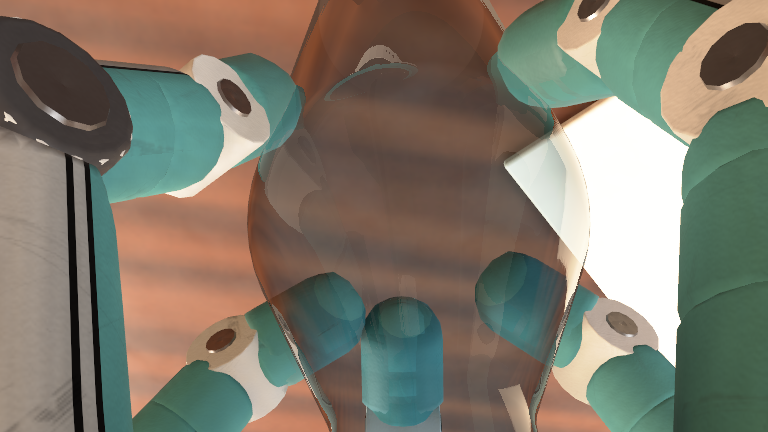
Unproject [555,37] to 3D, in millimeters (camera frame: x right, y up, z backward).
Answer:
(26, 27, -98)

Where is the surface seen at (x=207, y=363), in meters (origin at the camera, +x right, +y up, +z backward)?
(-0.035, -0.029, -0.127)

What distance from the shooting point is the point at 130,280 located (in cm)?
34.2

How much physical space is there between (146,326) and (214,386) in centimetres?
26.0

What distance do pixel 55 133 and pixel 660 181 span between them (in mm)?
288

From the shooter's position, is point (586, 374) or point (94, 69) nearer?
point (94, 69)

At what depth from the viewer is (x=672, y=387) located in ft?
0.384

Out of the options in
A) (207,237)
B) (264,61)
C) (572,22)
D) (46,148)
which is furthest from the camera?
(207,237)

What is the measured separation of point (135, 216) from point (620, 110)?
0.235 m

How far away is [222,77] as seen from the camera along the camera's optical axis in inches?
3.84

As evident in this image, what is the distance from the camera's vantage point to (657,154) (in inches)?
11.49

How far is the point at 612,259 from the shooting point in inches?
12.82

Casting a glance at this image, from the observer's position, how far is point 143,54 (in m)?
0.273

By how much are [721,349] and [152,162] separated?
0.063 metres

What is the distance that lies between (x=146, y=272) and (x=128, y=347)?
6.0cm

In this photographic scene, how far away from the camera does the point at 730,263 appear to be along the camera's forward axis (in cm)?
5.1

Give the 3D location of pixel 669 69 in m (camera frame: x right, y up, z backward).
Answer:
(0.031, 0.016, -0.069)

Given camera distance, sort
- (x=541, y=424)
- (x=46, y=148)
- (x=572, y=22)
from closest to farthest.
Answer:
(x=46, y=148), (x=572, y=22), (x=541, y=424)

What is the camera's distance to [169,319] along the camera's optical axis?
1.174ft

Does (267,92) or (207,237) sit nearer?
(267,92)

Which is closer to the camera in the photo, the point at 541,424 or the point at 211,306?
the point at 211,306

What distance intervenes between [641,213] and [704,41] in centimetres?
26.0

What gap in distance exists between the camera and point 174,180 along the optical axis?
8.6cm
